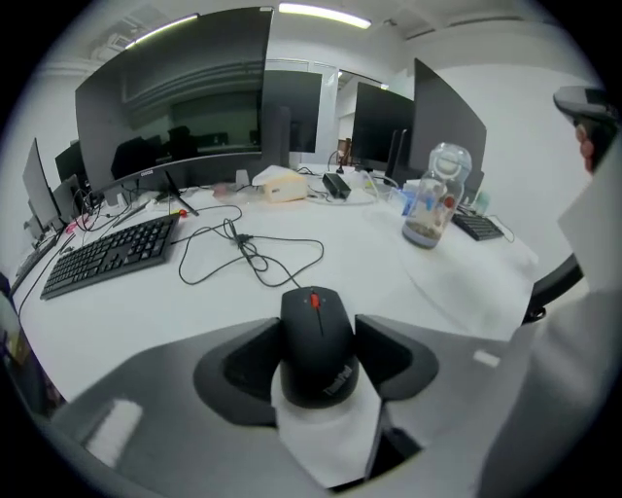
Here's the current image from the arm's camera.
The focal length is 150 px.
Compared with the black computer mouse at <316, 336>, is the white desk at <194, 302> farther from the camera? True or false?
true
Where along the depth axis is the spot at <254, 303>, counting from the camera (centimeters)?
13.3 centimeters
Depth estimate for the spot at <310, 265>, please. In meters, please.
0.182 meters
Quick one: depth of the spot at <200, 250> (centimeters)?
18.3 centimeters
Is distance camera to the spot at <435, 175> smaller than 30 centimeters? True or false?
true
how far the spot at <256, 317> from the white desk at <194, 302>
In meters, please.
0.070 meters
